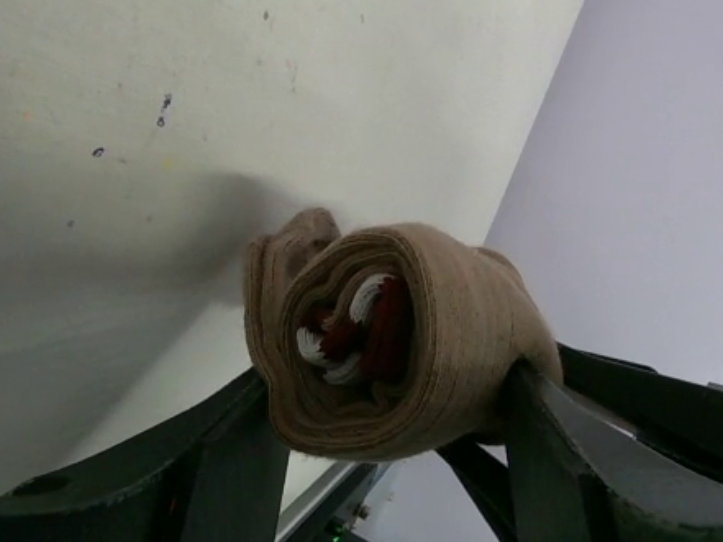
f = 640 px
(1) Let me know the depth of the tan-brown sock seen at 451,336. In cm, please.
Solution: Close to 11.7 centimeters.
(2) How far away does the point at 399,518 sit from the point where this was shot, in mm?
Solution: 669 millimeters, roughly.
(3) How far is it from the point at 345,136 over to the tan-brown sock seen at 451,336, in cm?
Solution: Straight line: 10.2 centimeters.
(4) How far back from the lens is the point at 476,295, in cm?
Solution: 12.6 centimeters.
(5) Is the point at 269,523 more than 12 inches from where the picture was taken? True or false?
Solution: False.
